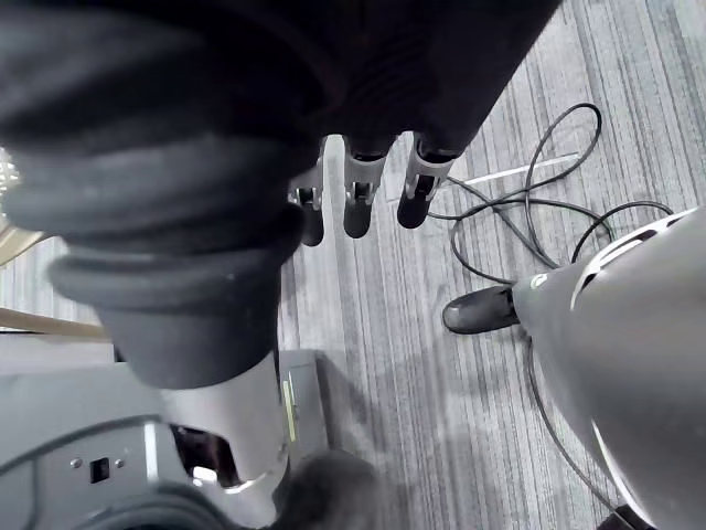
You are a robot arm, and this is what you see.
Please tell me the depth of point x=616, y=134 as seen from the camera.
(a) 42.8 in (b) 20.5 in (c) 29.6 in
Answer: b
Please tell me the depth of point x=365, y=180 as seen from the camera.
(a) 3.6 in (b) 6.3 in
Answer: b
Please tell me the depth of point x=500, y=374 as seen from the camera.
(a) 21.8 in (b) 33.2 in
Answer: a
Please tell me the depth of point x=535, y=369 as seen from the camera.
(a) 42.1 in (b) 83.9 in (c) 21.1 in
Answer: c
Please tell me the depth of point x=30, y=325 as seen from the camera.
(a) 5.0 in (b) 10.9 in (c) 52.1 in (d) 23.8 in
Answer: d
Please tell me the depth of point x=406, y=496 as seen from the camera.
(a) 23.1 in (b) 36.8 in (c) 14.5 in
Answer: a
